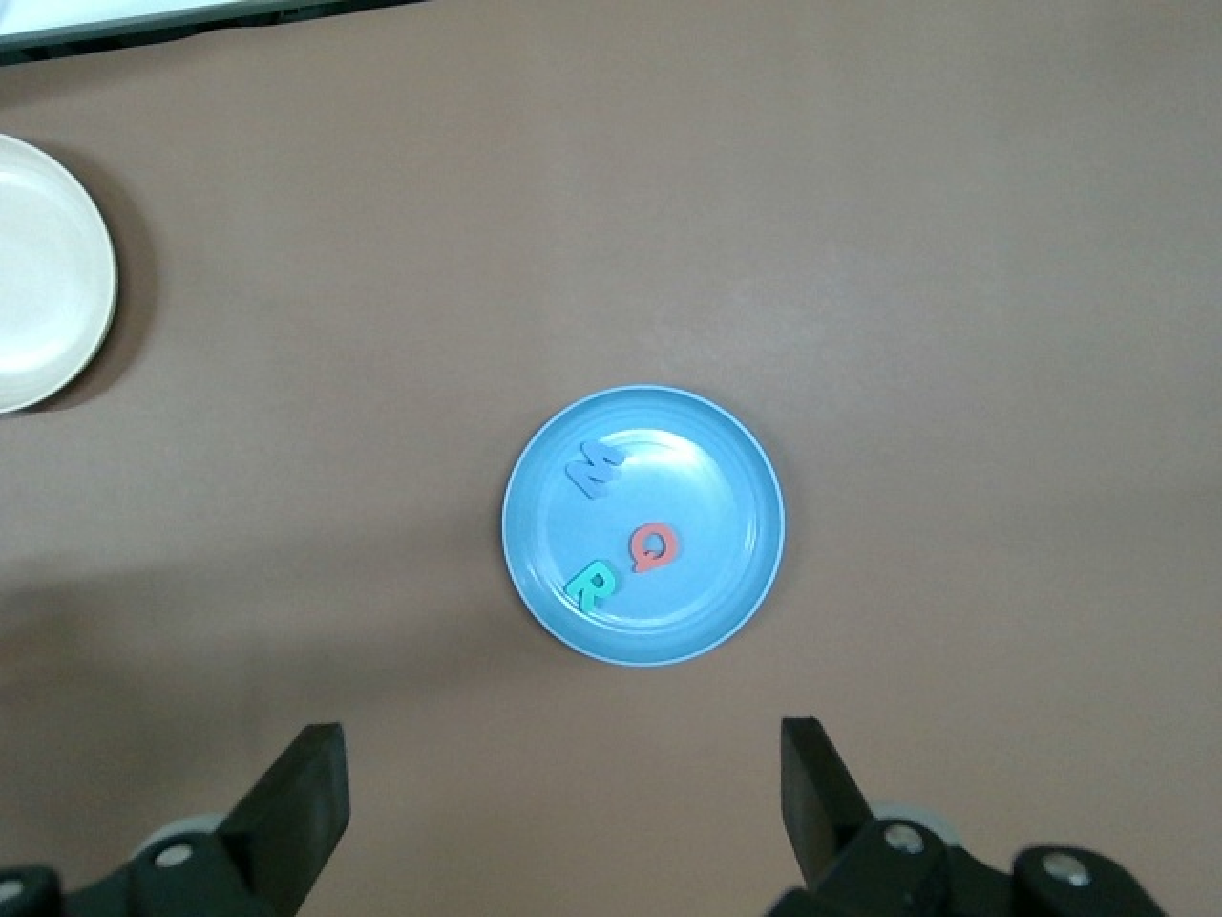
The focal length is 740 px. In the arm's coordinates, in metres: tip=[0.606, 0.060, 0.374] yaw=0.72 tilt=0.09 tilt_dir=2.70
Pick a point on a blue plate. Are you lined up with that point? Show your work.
Blue plate: pixel (642, 520)
Where the gripper would land: (614, 525)
Offset right in the picture ≈ 0.020 m
Offset up in the picture ≈ 0.003 m
Picture right, in the arm's axes = (cos(yaw), sin(yaw)) = (cos(0.72), sin(0.72)) = (0.752, 0.659)
Picture up, in the arm's axes = (-sin(yaw), cos(yaw)) = (-0.659, 0.752)
Move = offset right × picture right + offset up × picture up = 0.020 × (0.752, 0.659) + 0.003 × (-0.659, 0.752) = (0.013, 0.015) m
Target = tip + move = (0.606, 0.060) + (0.013, 0.015) = (0.619, 0.075) m
Length of the move = √(0.013² + 0.015²) = 0.01985 m
Lined up (within 0.02 m)? 0.01985 < 0.02, so yes
